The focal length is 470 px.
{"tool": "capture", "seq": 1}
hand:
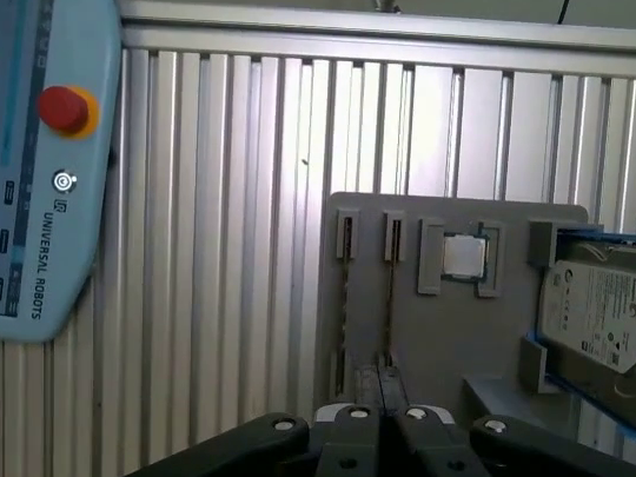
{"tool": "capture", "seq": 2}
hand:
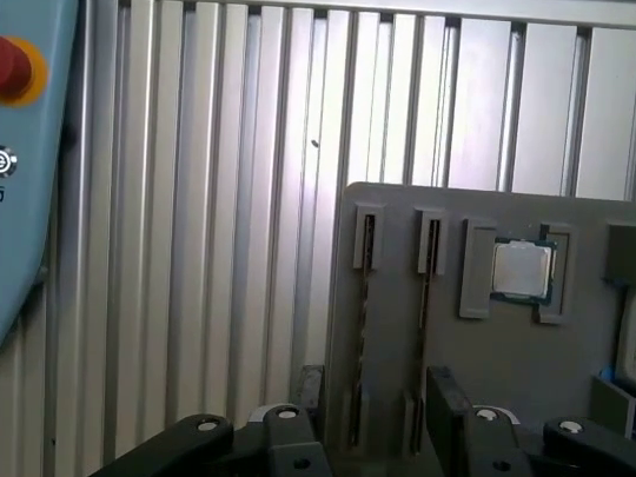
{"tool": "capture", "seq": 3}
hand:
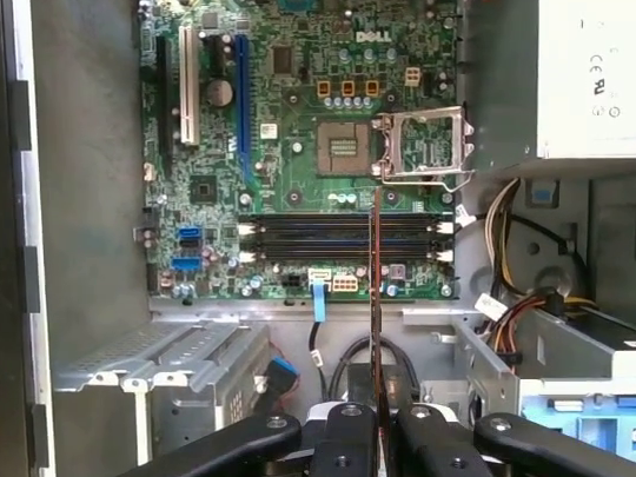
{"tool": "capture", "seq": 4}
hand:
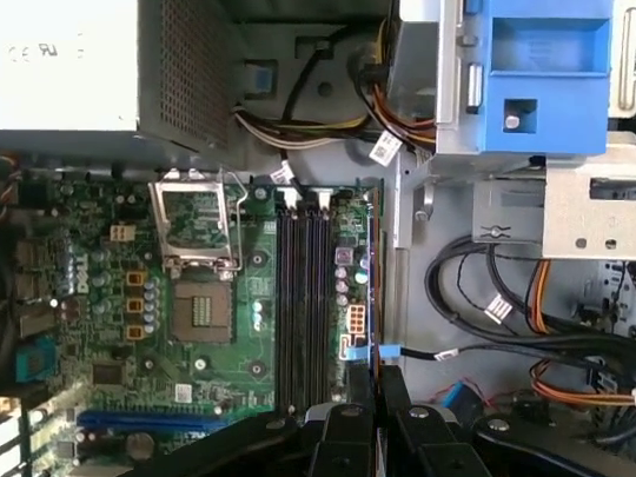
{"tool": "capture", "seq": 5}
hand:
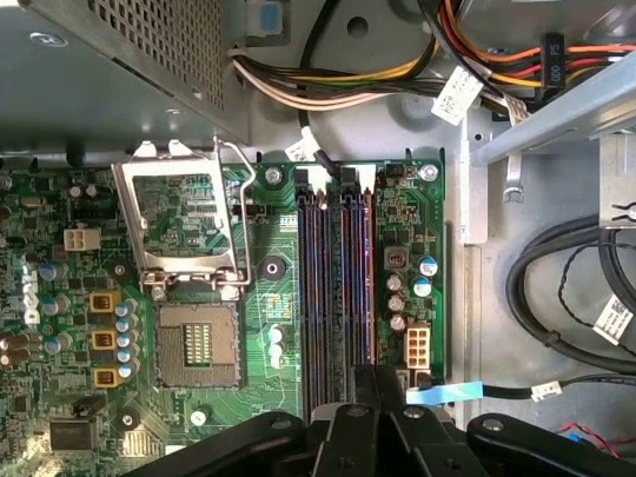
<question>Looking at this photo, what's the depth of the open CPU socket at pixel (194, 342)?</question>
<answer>226 millimetres</answer>
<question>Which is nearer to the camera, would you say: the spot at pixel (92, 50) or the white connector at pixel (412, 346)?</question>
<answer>The spot at pixel (92, 50)</answer>
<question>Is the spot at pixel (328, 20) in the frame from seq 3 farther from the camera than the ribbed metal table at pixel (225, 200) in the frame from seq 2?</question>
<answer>Yes</answer>
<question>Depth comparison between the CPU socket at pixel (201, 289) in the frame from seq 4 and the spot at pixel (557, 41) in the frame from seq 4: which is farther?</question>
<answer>The CPU socket at pixel (201, 289) in the frame from seq 4</answer>
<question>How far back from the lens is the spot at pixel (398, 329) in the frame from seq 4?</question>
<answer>319 millimetres</answer>
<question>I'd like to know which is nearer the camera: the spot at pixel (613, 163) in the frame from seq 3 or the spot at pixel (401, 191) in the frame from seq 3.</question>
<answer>The spot at pixel (613, 163) in the frame from seq 3</answer>
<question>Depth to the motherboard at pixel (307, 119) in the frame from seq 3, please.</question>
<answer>362 millimetres</answer>
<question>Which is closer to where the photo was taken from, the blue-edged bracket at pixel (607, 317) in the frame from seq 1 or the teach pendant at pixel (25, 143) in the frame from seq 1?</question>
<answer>The blue-edged bracket</answer>
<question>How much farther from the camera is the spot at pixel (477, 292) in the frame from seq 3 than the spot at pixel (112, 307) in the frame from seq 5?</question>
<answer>144 millimetres</answer>
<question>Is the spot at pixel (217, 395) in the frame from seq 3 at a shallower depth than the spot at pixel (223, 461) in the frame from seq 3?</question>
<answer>No</answer>
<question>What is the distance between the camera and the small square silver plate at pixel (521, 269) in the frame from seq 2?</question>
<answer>265 millimetres</answer>
